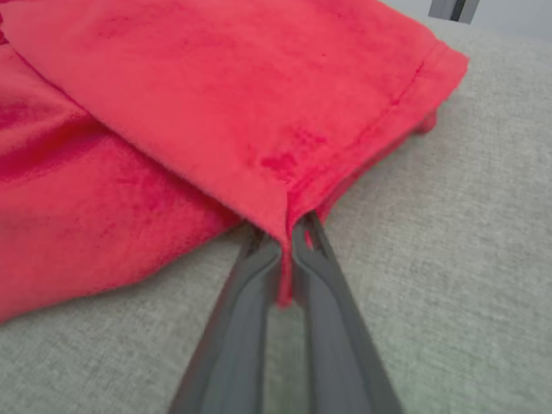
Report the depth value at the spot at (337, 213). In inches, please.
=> Maybe 4.7 inches.
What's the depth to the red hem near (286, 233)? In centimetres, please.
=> 8.8 centimetres or so.
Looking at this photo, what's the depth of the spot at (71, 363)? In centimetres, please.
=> About 9.7 centimetres from the camera.
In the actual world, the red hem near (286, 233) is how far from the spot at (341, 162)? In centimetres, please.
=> 3.3 centimetres
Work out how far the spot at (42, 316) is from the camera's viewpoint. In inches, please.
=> I'd say 4.1 inches.
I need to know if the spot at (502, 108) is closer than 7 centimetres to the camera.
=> no
